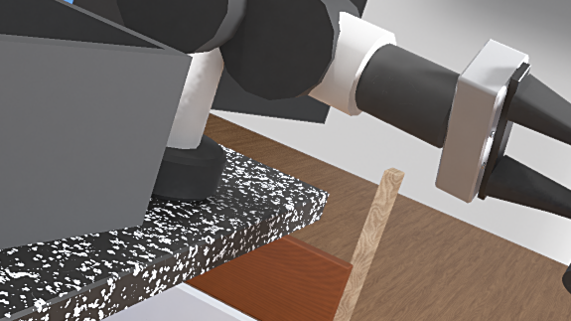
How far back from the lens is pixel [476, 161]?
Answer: Approx. 63.5 cm.
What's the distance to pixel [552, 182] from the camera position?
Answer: Approx. 64.9 cm.
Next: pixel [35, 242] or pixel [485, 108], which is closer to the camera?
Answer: Pixel [35, 242].
